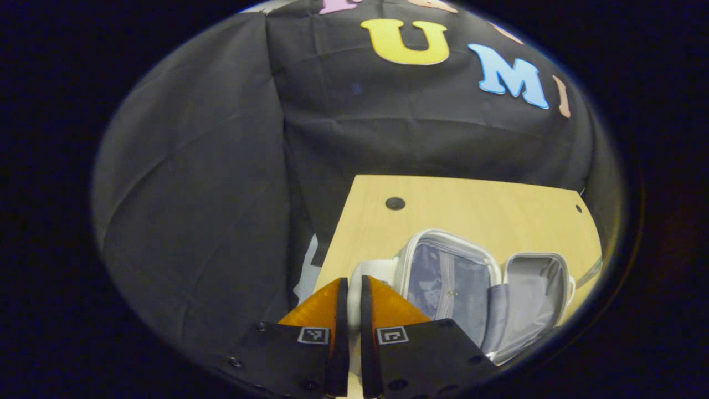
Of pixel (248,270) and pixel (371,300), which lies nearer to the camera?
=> pixel (371,300)
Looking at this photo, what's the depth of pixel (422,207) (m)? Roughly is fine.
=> 0.52 metres
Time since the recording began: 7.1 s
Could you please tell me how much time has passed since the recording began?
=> 7.1 seconds have passed since the recording began.
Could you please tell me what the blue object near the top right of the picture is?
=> It is a blue letter M on the black cloth.
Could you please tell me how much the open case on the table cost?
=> Sorry, the photo can't tell.
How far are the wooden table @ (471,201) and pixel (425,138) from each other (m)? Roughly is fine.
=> 0.42 metres
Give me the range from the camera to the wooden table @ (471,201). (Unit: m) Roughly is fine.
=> 0.50 metres
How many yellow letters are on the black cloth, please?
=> One yellow letter.
